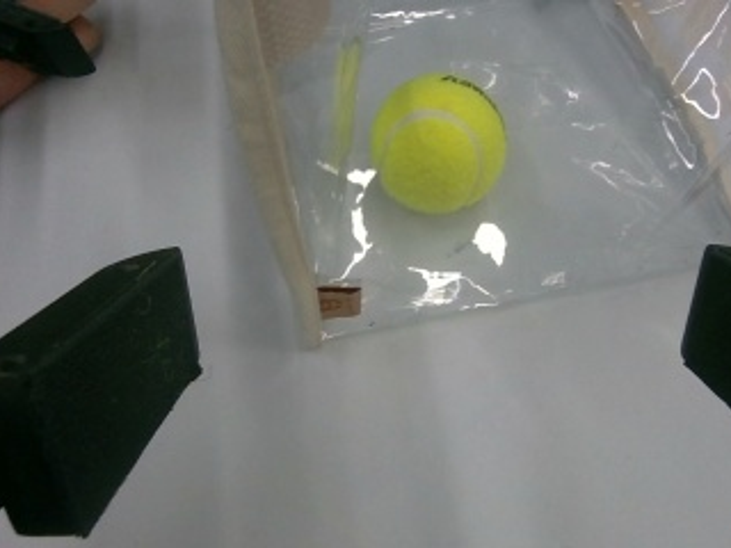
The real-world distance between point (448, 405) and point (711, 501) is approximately 12.4 centimetres.
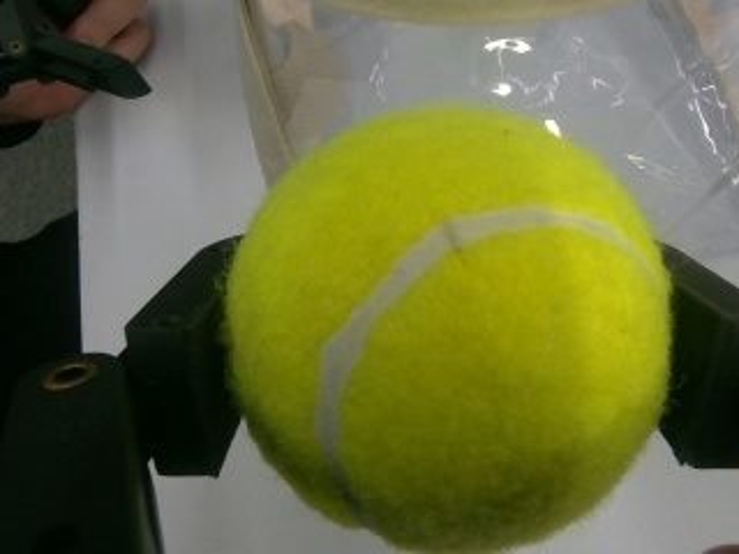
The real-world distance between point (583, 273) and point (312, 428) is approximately 3.8 centimetres.
